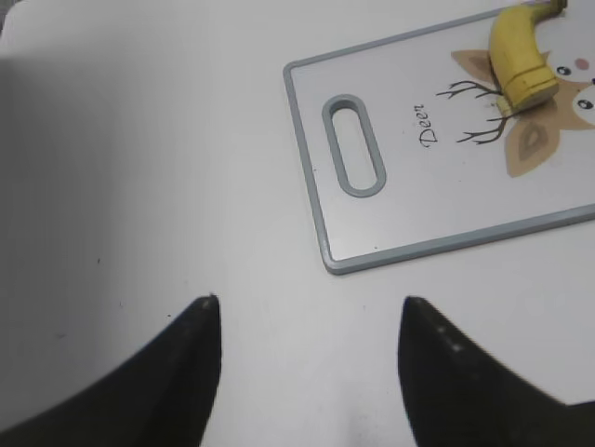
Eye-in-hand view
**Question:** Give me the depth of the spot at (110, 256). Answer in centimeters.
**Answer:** Approx. 38 cm

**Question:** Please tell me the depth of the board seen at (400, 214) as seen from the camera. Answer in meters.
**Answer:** Approx. 0.36 m

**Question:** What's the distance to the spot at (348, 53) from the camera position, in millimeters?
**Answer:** Approx. 437 mm

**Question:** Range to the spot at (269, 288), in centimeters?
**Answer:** Approx. 35 cm

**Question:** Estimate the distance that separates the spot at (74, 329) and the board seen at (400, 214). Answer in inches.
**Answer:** Approx. 11 in

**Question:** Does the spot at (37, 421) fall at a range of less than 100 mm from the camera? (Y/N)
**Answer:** Y

